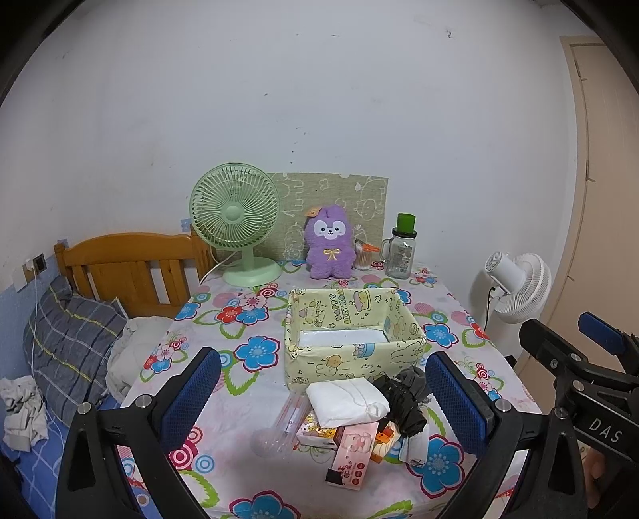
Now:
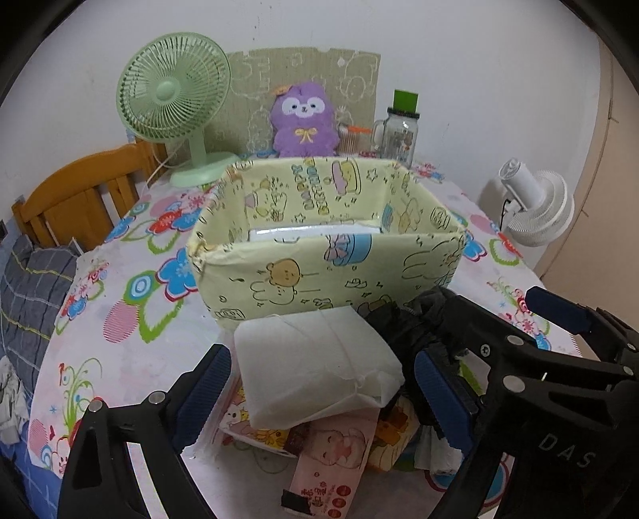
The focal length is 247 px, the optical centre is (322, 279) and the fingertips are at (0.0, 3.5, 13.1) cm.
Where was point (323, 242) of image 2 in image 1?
[352, 347]
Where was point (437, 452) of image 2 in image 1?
[411, 450]
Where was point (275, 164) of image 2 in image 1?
[319, 292]
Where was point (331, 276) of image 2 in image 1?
[355, 362]
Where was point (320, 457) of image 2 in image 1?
[348, 447]
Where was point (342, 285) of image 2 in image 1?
[360, 367]
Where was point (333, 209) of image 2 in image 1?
[353, 320]
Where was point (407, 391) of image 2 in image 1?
[394, 417]
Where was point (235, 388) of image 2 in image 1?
[304, 416]
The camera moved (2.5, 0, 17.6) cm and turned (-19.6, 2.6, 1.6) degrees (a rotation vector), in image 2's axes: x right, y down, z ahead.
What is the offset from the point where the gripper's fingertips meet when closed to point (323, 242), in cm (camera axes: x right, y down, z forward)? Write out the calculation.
Match in image 1: (352, 347)
Lens distortion: too large to triangulate
Depth ≈ 13.9 cm
Right of the camera = (x - centre x) · depth / focal length = (323 - 322) · 13.9 / 247 = 0.1 cm
Down from the camera = (y - centre y) · depth / focal length = (242 - 279) · 13.9 / 247 = -2.1 cm
From the fingertips = (right, down, depth) - fingertips = (0.1, -2.1, 13.9) - (0.0, 3.5, 13.1) = (0.1, -5.6, 0.8) cm
If I closed now, would that point be between the fingertips? no
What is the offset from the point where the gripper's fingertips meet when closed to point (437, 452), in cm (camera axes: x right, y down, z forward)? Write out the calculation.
Match in image 1: (411, 450)
Lens distortion: too large to triangulate
Depth ≈ 12.2 cm
Right of the camera ≈ 7.8 cm
Down from the camera ≈ 11.8 cm
From the fingertips = (right, down, depth) - fingertips = (7.8, 11.8, 12.2) - (0.0, 3.5, 13.1) = (7.8, 8.3, -0.9) cm
If I closed now, would that point be between the fingertips? no
